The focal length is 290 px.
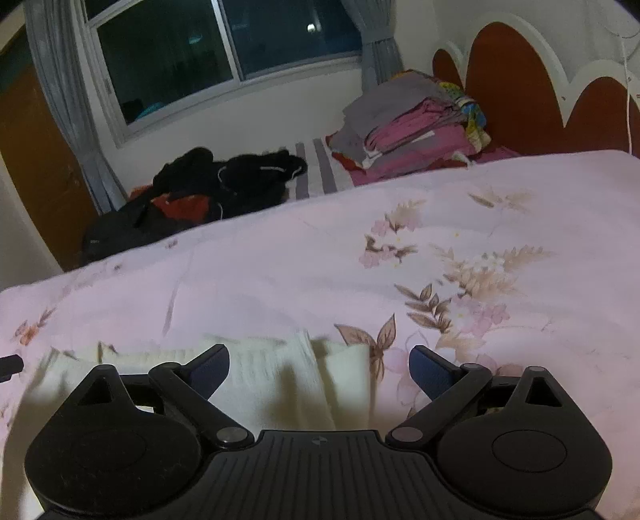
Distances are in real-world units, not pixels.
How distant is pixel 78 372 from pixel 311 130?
176.4 cm

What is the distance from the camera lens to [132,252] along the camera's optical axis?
441 mm

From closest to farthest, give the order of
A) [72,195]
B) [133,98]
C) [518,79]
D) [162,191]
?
[518,79] < [162,191] < [133,98] < [72,195]

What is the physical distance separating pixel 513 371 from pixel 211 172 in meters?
1.292

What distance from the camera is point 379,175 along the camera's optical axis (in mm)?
1077

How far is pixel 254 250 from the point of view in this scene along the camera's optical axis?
13.54 inches

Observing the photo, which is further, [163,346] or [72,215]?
[72,215]

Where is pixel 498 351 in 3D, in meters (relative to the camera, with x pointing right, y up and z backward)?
(0.133, -0.055, -0.184)

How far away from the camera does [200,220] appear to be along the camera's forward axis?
1031 mm

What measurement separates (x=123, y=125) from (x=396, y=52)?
5.870ft

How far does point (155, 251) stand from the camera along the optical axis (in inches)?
16.31

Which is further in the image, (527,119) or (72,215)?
(72,215)

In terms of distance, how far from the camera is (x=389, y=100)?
3.854 feet

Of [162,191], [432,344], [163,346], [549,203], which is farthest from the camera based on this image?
[162,191]

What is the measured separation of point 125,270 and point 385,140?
3.382 ft

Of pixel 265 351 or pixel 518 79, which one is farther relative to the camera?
pixel 518 79

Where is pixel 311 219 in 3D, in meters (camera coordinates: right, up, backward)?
(-0.006, 0.068, -0.361)

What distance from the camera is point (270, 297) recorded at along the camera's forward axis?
0.926ft

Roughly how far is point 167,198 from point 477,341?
1308 mm

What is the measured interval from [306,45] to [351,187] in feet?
3.641

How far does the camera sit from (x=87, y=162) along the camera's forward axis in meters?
1.423

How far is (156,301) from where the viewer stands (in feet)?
1.031

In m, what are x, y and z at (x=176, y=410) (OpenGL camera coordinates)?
(-0.037, -0.036, -0.067)
